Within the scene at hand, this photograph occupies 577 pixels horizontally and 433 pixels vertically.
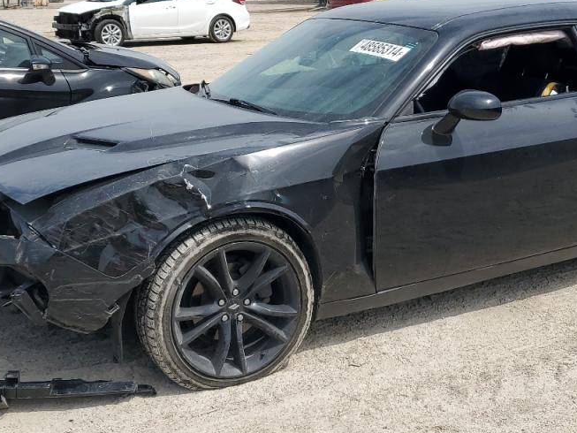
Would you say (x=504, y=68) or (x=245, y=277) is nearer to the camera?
(x=245, y=277)

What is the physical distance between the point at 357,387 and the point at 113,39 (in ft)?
56.9

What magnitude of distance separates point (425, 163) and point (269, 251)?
2.74 ft

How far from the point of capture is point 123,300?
369cm

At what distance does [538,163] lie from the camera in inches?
176

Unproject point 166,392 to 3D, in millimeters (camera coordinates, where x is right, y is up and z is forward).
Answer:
(-513, -740, 3934)

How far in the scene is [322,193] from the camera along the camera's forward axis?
157 inches

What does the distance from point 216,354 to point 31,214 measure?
38.0 inches

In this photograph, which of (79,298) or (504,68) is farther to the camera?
(504,68)

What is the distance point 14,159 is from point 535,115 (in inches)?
97.0

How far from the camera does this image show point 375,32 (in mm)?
4736

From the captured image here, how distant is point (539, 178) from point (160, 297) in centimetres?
195

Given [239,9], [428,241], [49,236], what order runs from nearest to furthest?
[49,236] → [428,241] → [239,9]

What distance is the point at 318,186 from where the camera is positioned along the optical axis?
13.0 ft

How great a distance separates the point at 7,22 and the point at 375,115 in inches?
167

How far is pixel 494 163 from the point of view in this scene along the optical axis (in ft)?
14.2

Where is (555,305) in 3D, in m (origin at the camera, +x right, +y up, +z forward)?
(1.39, -0.46, 4.89)

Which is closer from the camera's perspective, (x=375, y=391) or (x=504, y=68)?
(x=375, y=391)

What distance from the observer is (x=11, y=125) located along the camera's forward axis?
4.79 metres

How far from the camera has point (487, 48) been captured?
15.0 feet

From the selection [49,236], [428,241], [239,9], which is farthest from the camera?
[239,9]

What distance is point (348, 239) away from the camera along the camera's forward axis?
13.4ft

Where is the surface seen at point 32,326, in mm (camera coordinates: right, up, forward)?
(-1246, -534, 4535)
